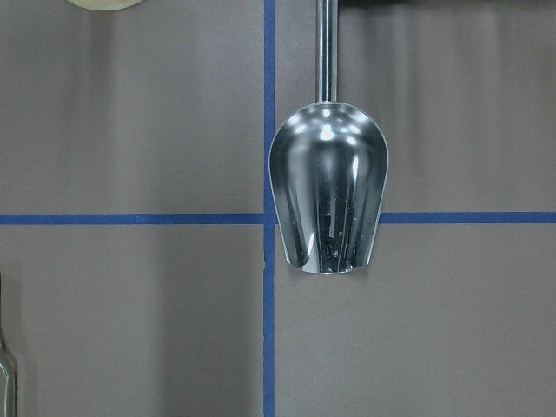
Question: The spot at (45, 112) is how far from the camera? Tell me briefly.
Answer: It's 38.7 centimeters away.

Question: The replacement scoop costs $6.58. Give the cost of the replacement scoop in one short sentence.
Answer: The replacement scoop costs $6.58.

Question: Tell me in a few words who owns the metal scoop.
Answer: Can't tell from the photo.

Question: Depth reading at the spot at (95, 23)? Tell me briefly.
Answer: Looks like 38.5 centimeters.

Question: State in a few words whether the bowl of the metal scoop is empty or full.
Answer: It looks empty.

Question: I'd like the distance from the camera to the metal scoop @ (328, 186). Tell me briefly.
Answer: 32.9 centimeters.

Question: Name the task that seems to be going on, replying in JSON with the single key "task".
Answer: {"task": "handling a metal scoop over a table"}

